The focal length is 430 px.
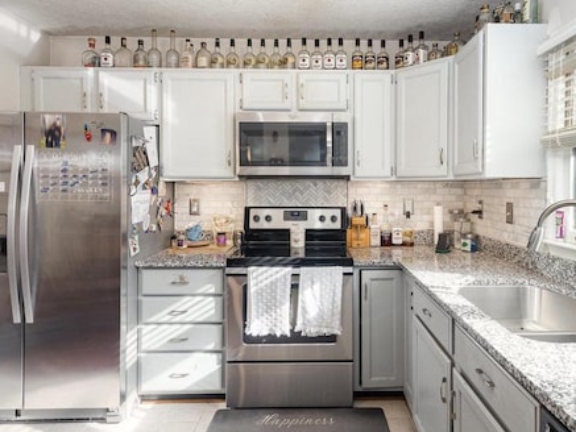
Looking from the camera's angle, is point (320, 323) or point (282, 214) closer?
point (320, 323)

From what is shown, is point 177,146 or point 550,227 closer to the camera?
point 550,227

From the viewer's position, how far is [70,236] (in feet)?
8.32

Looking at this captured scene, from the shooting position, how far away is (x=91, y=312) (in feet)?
8.45

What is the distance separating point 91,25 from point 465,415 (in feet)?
10.8

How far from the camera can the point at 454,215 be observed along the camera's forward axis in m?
3.26

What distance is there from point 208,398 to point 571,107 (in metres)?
2.66

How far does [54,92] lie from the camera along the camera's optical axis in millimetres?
3103

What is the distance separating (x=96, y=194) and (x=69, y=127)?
0.40m

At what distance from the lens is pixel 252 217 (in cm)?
330

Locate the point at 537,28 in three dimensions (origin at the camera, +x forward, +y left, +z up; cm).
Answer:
(208, -129, 97)

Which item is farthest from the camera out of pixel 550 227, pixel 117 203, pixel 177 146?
pixel 177 146

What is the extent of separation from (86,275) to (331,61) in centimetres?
209

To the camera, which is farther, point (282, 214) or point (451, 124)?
point (282, 214)

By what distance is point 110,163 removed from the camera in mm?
2524

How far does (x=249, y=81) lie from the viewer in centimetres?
303

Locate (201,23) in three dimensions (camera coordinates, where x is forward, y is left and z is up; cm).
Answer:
(299, 59, 134)

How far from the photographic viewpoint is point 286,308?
2.61 m

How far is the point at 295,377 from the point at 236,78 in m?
2.02

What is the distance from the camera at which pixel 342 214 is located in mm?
3243

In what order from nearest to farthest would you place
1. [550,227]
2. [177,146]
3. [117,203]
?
[550,227] → [117,203] → [177,146]

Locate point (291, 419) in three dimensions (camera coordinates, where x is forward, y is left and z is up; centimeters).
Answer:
(258, -3, -118)

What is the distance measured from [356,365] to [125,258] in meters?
1.53
